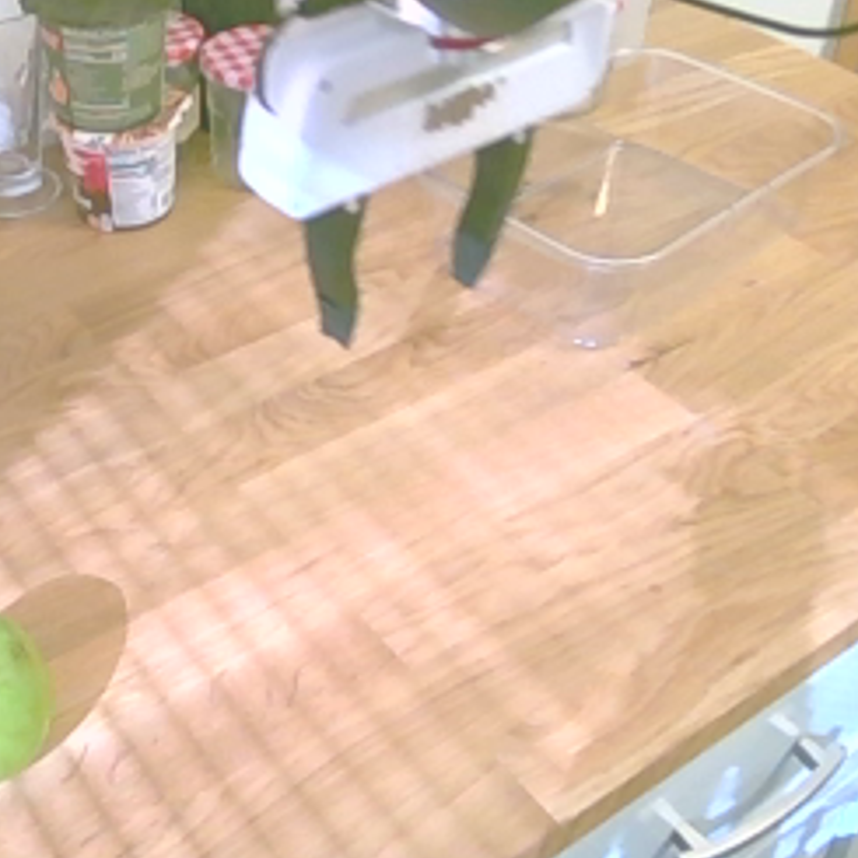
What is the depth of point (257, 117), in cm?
56.9
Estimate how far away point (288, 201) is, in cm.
58.0
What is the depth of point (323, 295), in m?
0.661
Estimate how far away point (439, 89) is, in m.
0.602
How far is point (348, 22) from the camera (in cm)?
56.6
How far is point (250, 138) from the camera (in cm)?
57.6
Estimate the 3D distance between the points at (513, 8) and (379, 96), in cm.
16.3
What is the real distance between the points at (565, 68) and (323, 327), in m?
0.168
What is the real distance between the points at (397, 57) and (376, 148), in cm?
4.2
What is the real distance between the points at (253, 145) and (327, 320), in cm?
12.5
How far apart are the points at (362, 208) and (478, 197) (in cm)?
8.9
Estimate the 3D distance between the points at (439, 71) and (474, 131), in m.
0.044
